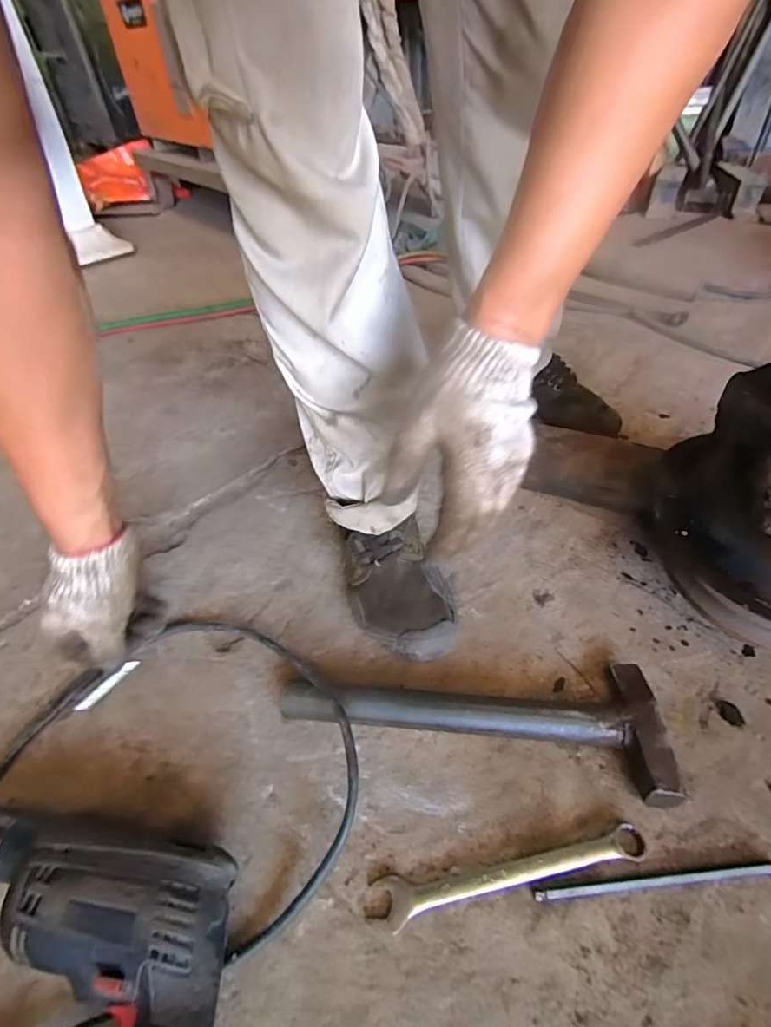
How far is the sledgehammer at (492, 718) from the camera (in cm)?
45.5
